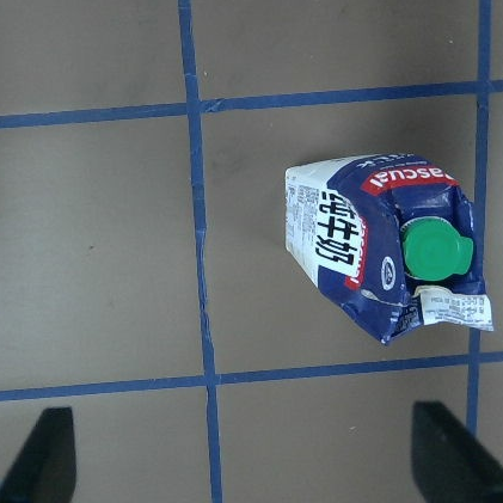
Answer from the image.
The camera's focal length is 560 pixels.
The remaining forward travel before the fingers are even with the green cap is 12 centimetres.
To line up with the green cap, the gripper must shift right.
